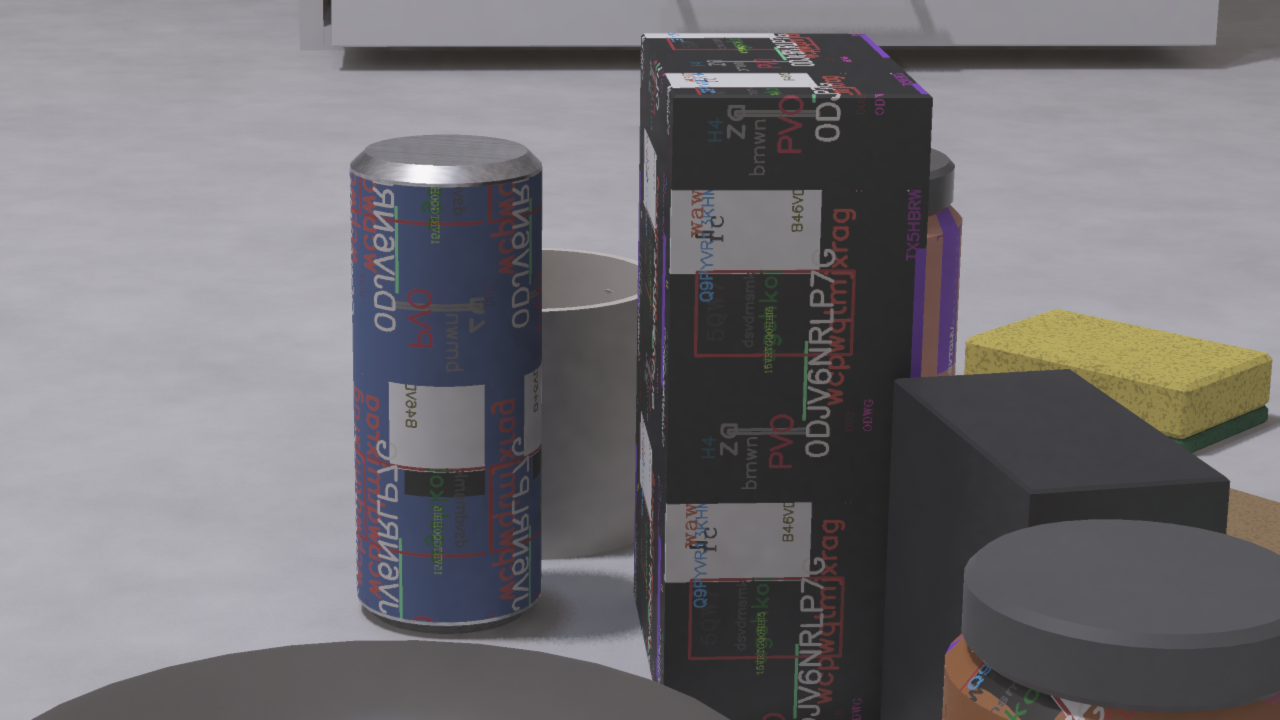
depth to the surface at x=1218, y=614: 47.6 cm
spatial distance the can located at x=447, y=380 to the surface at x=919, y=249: 14.3 cm
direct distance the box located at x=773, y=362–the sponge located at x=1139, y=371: 30.0 cm
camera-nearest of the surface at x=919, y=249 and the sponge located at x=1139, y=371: the surface at x=919, y=249
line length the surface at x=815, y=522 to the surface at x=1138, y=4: 109.5 cm
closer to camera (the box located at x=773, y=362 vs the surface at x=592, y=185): the box located at x=773, y=362
